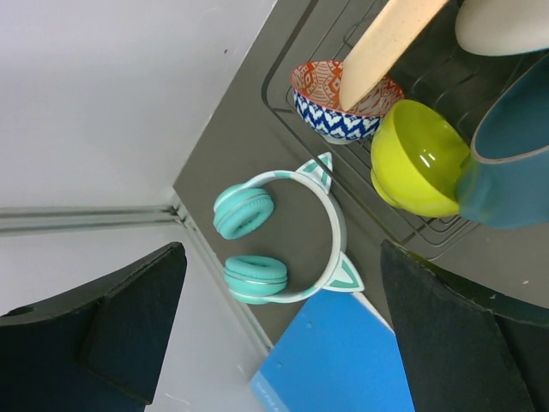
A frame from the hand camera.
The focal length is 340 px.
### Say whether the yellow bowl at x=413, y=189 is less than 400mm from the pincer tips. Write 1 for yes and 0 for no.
1

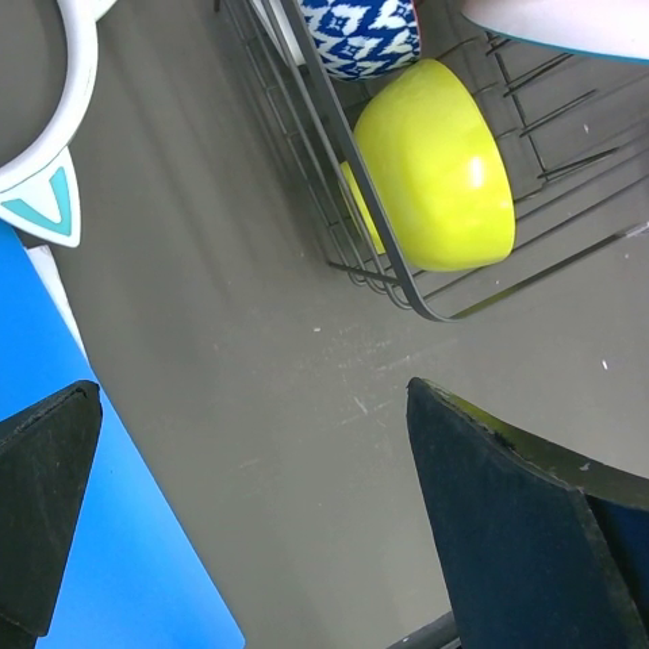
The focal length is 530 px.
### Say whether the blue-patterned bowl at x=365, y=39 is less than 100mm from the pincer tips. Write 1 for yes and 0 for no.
0

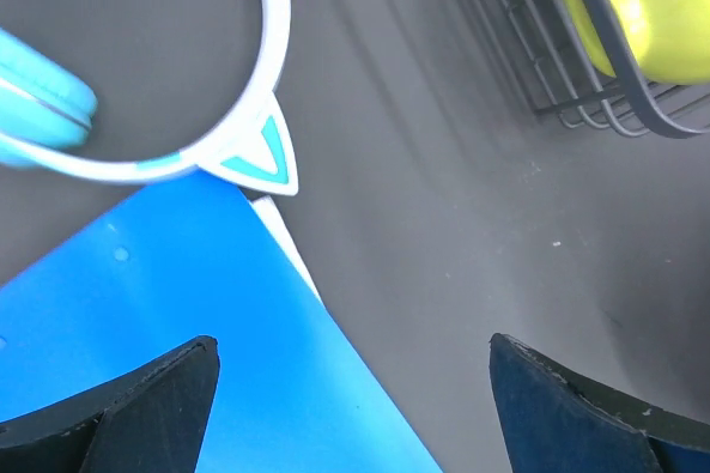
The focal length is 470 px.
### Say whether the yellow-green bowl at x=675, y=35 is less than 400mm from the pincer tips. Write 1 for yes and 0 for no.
1

